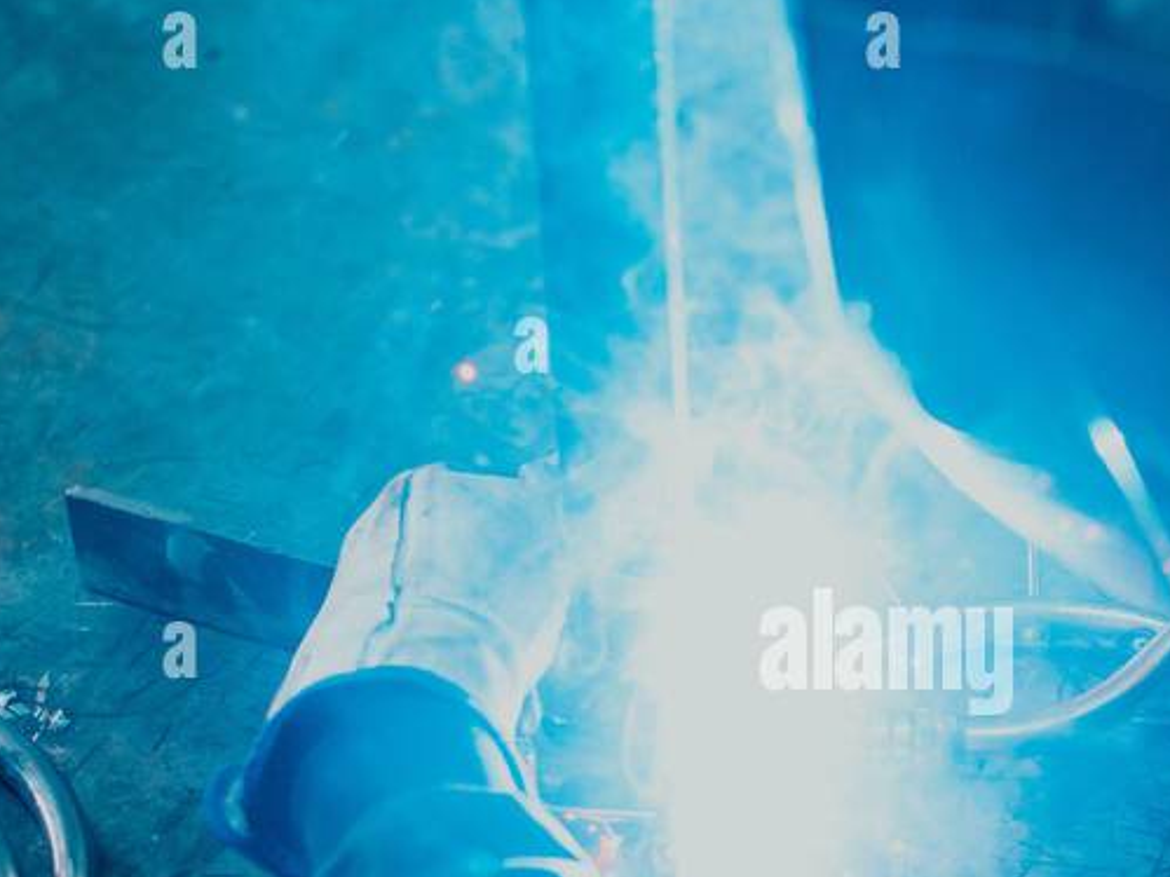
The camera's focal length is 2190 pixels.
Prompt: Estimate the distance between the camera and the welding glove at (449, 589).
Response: about 0.715 m

